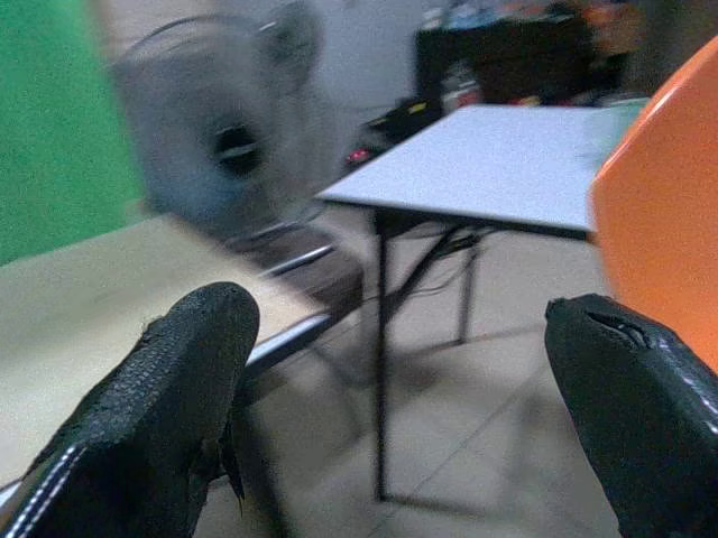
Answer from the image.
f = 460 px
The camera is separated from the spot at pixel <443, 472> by 96.3cm.
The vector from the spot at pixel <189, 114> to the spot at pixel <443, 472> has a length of 87.4cm.
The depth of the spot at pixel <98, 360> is 35.2cm.
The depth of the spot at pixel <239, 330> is 9.4cm.
